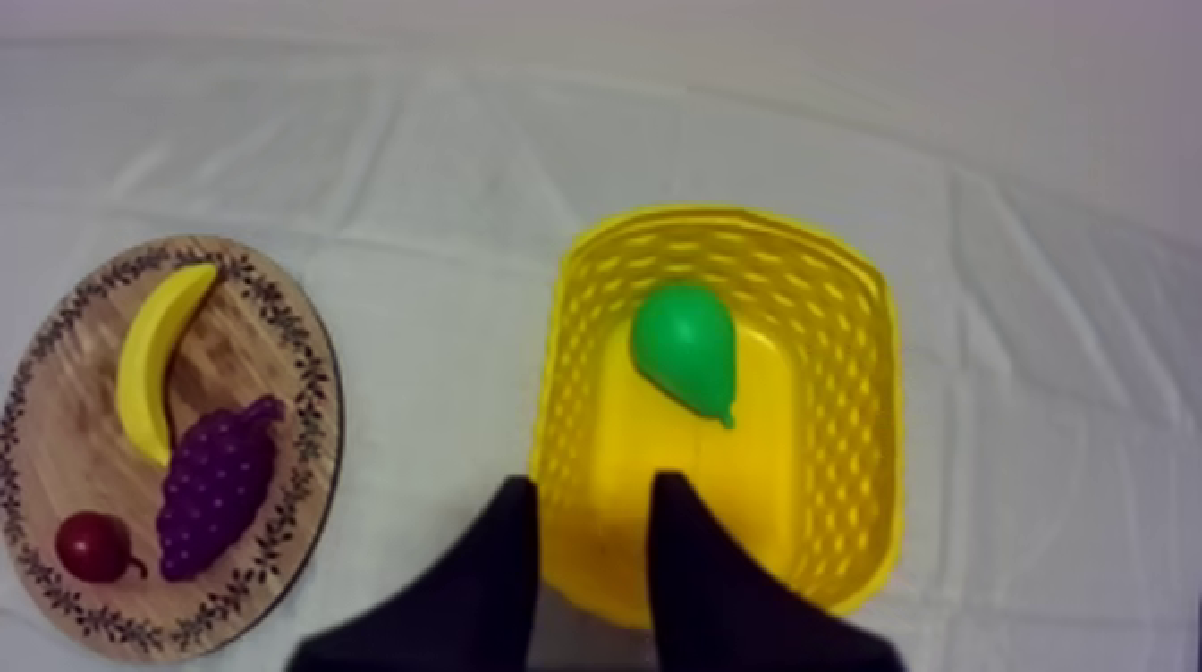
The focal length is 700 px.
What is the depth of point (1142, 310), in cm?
46.9
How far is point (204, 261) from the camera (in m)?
0.433
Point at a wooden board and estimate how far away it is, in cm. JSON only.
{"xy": [56, 420], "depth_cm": 38.6}
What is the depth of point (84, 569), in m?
0.322
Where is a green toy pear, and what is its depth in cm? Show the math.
Pixel: (684, 349)
Opposite edges: (683, 283), (683, 406)
Size in the image = 406 - 283 = 123 px
Physical size: about 7.3 cm
Distance from the camera = focal length * physical size / size in the image = 700 * 7.3 / 123 = 41.5 cm
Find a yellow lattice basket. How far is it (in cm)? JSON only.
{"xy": [852, 411], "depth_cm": 37.1}
